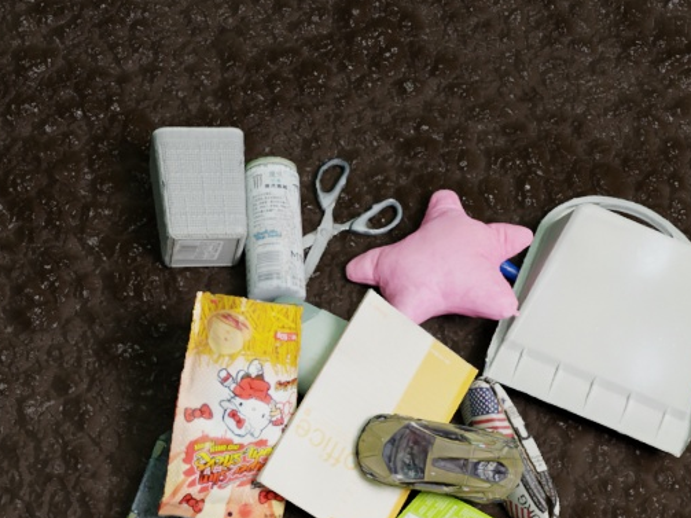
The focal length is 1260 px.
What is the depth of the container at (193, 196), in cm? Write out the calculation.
Edge pixels: (198, 127), (198, 267)
Real size ≈ 13.9 cm
Apparent size = 267 − 127 = 140 px
Depth = focal length × real size ÷ apparent size = 1260 × 13.9 ÷ 140 = 125.1 cm
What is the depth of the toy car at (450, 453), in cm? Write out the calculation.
Edge pixels: (356, 441), (522, 474)
Real size ≈ 15.8 cm
Apparent size = √((522 − 356)² + (474 − 441)²) = 169 px
Depth = focal length × real size ÷ apparent size = 1260 × 15.8 ÷ 169 = 117.8 cm
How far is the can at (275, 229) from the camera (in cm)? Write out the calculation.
Edge pixels: (269, 156), (277, 301)
Real size ≈ 14.5 cm
Apparent size = √((277 − 269)² + (301 − 156)²) = 145 px
Depth = focal length × real size ÷ apparent size = 1260 × 14.5 ÷ 145 = 126.0 cm
